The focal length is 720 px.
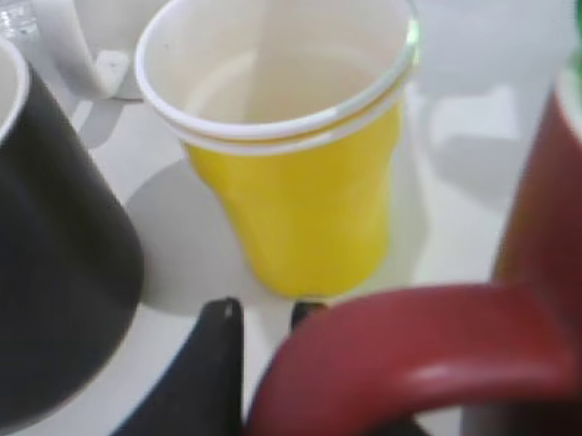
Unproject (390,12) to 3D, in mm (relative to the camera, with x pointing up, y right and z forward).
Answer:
(55, 26, 190)

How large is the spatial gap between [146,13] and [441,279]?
15.2 cm

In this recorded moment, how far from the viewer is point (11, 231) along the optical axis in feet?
0.574

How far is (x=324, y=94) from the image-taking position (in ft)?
0.724

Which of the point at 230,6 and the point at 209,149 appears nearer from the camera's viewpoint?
the point at 209,149

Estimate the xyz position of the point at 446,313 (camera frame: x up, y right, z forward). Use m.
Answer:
(-0.010, 0.016, 0.076)

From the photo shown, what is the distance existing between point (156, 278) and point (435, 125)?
0.115m

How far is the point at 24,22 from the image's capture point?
34.7 centimetres

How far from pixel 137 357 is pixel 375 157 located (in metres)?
0.098

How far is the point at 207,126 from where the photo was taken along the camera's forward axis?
0.162 m

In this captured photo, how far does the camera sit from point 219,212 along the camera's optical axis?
10.07 inches

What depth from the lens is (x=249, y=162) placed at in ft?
0.551

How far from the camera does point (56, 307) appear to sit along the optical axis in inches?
7.70

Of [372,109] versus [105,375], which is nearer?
[372,109]

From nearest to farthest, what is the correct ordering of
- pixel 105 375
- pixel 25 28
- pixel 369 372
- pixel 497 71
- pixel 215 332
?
1. pixel 369 372
2. pixel 215 332
3. pixel 105 375
4. pixel 497 71
5. pixel 25 28

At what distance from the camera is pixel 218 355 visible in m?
0.097

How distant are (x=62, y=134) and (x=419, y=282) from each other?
0.114m

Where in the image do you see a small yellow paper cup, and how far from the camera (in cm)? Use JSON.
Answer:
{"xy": [293, 141], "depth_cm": 16.1}
